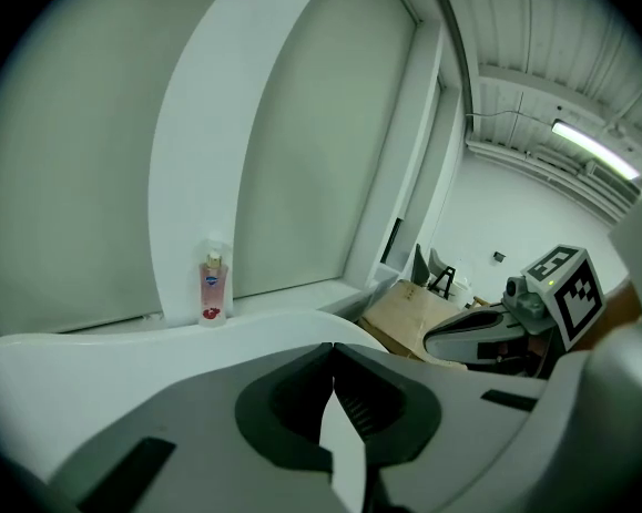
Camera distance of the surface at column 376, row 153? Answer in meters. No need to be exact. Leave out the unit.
0.92
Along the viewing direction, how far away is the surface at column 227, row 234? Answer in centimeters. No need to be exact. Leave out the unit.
41
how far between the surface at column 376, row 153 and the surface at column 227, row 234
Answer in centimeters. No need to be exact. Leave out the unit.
97
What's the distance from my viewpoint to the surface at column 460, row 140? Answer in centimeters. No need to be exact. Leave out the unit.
164
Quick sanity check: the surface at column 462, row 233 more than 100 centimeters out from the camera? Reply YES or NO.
YES
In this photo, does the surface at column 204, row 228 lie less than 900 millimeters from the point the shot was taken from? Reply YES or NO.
YES
